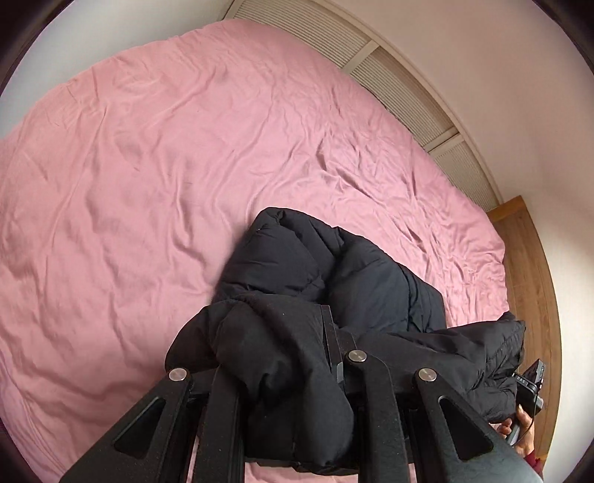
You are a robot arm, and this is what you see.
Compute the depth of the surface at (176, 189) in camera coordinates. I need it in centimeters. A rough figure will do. 26 centimeters
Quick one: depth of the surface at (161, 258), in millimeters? 235 millimeters
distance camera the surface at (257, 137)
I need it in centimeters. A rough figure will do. 38 centimeters
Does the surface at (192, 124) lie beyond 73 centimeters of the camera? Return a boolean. false
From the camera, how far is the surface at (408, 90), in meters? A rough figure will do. 0.93 meters
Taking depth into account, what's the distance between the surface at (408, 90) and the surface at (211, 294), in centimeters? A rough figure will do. 137 centimeters
